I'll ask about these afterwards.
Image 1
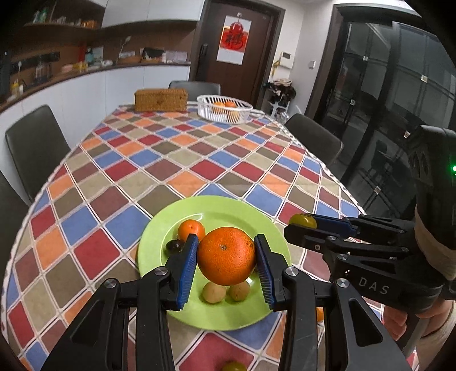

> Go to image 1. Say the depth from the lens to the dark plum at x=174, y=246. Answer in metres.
Around 0.213 metres.
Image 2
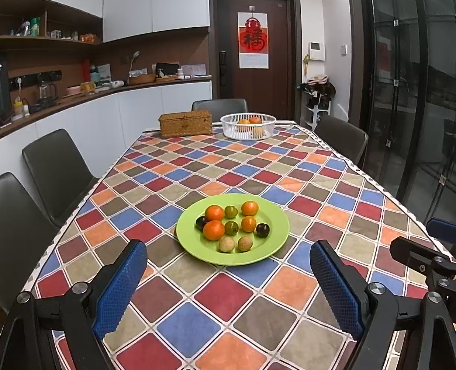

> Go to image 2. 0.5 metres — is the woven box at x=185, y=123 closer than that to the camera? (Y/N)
N
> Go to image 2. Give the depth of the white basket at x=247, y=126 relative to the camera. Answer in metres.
Estimated at 0.908 metres.
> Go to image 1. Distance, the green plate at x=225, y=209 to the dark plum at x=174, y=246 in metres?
Roughly 0.117 metres in a straight line.
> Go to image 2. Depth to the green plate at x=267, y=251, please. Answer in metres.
Estimated at 0.372 metres.
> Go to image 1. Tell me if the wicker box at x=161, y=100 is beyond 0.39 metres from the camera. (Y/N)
Y
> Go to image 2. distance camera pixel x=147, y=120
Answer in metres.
Close to 1.986 metres.
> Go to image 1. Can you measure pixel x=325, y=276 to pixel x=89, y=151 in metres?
They're about 0.652 metres apart.
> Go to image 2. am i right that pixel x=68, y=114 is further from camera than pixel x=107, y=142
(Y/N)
N
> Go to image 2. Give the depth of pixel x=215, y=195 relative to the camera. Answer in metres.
0.572 metres from the camera.
